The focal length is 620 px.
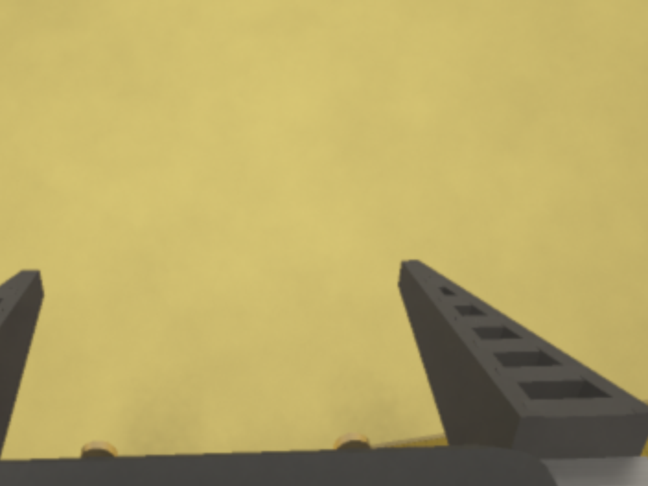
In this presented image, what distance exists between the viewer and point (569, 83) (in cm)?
37.0

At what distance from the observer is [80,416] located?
12.16 inches

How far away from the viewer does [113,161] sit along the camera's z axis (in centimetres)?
34.8

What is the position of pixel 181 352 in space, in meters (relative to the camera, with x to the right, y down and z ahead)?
(-0.075, 0.057, 0.320)

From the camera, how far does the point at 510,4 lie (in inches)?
15.11

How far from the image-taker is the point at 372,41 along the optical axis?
0.38 meters

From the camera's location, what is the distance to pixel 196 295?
32.9 centimetres

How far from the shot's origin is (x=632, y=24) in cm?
38.2

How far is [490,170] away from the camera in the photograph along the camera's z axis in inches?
13.94

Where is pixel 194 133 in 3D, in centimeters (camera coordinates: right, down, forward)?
(-7.6, -6.4, 35.4)

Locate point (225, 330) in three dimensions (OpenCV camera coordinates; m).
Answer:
(-0.052, 0.046, 0.324)

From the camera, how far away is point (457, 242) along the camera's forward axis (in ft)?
1.12
